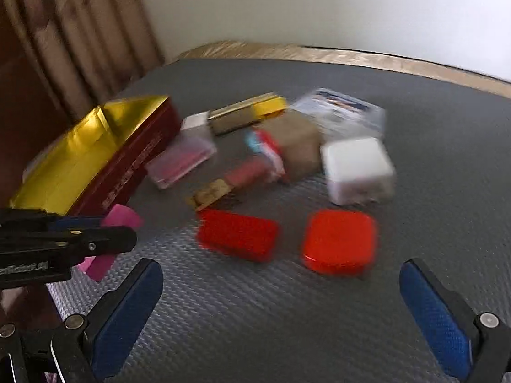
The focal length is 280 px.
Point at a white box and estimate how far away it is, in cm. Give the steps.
Location: (357, 166)
Edges: (326, 175), (393, 165)
Size in the image = √((393 − 326)² + (175 − 165)²) = 68 px
Actual size ≈ 5.1 cm
Depth = focal length × actual size / size in the image = 280 × 5.1 / 68 = 21.0 cm
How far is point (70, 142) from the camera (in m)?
0.351
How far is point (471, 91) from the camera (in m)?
0.361
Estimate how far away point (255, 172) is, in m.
0.239
